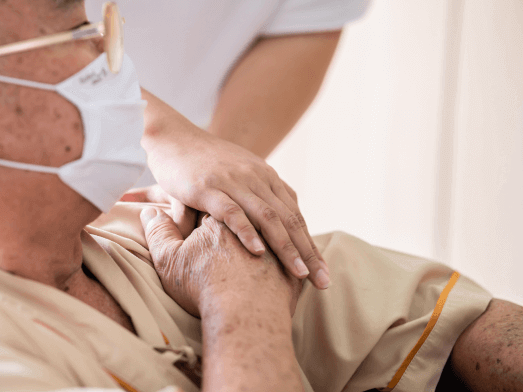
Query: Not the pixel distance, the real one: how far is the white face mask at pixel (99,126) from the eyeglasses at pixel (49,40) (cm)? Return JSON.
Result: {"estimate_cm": 6.2}
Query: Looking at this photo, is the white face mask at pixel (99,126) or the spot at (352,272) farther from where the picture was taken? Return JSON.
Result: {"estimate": "spot at (352,272)"}
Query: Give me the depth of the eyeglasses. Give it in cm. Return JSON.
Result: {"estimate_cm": 49.1}
